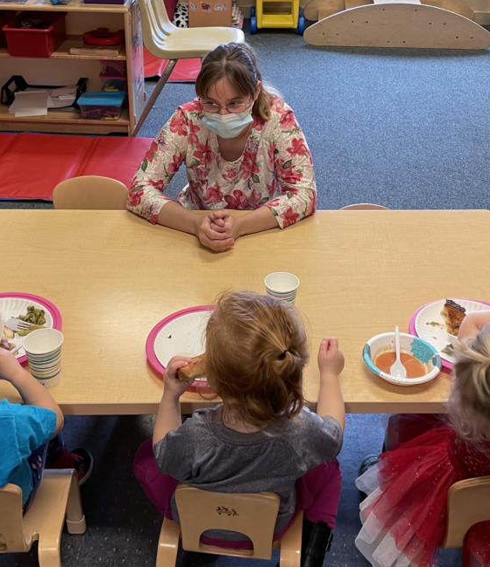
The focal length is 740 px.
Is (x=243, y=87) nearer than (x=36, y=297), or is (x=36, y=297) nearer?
(x=36, y=297)

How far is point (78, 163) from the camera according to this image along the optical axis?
3.54 metres

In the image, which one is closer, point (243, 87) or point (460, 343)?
point (460, 343)

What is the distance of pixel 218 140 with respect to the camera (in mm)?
2052

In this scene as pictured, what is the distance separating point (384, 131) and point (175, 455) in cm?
315

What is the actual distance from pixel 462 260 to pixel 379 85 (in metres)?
3.21

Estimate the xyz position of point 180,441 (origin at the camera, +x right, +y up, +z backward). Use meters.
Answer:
(-0.11, -0.28, -1.29)

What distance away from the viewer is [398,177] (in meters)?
3.60

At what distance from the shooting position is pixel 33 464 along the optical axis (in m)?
1.50

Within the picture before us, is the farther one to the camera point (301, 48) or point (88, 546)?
point (301, 48)

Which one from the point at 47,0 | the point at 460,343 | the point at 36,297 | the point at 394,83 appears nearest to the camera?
the point at 460,343

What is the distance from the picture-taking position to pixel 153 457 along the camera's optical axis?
1.56 m

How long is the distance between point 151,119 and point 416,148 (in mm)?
1482

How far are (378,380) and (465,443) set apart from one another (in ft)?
0.67

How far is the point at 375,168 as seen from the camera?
3674mm

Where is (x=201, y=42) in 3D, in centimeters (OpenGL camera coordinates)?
(-23, 131, -396)

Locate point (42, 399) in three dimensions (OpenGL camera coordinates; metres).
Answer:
(-0.37, -0.21, -1.34)

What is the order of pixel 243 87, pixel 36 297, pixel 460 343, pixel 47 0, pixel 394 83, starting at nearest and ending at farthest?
pixel 460 343, pixel 36 297, pixel 243 87, pixel 47 0, pixel 394 83

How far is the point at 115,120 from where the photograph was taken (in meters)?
3.85

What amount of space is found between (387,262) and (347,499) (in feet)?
2.06

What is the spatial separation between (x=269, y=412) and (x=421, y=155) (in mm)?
2892

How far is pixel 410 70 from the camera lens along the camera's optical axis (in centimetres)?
494

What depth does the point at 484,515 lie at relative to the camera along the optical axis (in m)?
1.40
